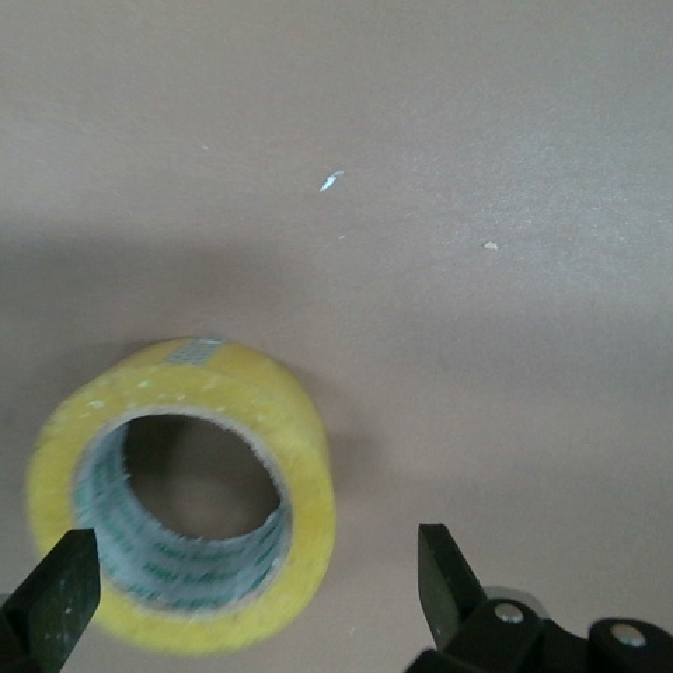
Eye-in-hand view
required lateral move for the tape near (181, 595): left
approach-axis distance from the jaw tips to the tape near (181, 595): 0.031 m
